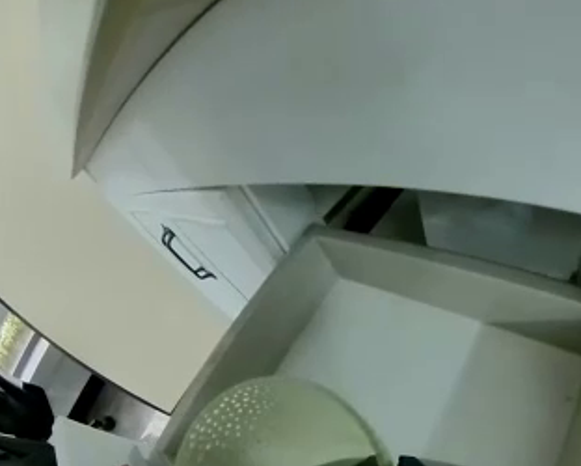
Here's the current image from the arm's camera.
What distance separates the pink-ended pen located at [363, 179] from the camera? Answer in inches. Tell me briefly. I can't see the pink-ended pen here.
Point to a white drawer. [455, 373]
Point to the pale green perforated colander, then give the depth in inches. [259, 429], 4.9 in
